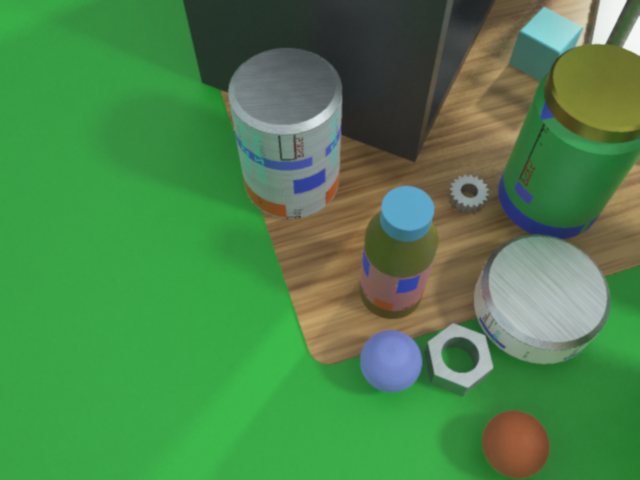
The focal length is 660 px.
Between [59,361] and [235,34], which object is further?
[235,34]

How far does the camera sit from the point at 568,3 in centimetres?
62.1

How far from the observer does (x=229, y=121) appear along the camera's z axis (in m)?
0.556

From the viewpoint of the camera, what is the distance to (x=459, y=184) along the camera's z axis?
0.508 meters

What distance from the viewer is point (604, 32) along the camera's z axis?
1.911 feet

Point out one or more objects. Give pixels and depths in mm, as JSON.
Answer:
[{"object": "cube", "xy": [543, 42], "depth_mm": 544}, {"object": "bottle", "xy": [398, 253], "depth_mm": 392}]

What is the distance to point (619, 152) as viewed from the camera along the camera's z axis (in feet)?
1.311

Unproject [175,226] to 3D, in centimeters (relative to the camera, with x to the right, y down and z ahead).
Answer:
(-11.0, -1.0, 50.6)

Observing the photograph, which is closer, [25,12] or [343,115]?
[343,115]

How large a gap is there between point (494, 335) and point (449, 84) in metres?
0.221

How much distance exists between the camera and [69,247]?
1.632ft

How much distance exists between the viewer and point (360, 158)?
0.535 metres

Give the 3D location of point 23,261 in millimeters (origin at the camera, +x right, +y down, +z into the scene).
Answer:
(-220, 16, 492)

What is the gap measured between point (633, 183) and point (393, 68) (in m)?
0.219

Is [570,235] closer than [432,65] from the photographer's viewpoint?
No

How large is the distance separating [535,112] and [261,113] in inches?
6.83

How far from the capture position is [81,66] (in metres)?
0.587
